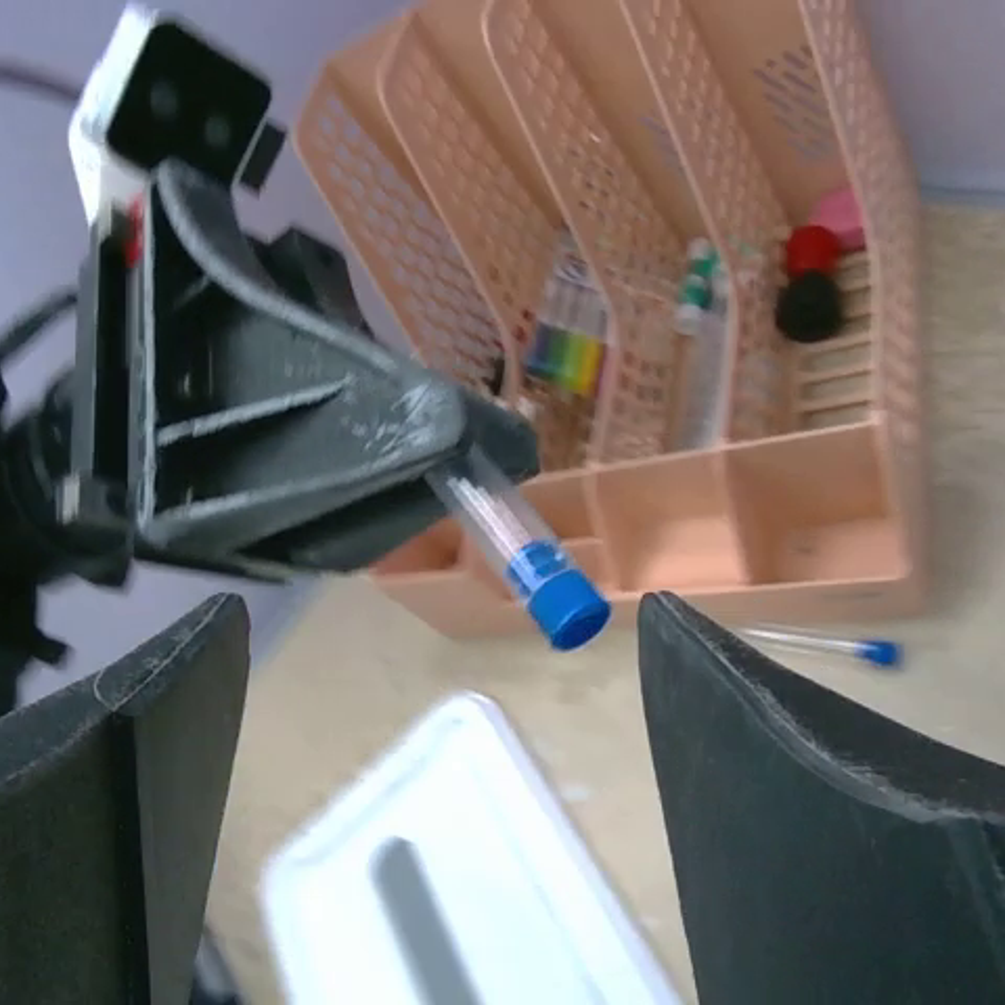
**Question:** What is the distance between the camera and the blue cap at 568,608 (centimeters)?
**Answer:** 16.0 centimeters

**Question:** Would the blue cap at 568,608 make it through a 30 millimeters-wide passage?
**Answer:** yes

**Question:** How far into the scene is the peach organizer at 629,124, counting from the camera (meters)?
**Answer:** 0.605 meters

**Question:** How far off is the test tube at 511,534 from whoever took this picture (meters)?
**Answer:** 0.171 meters

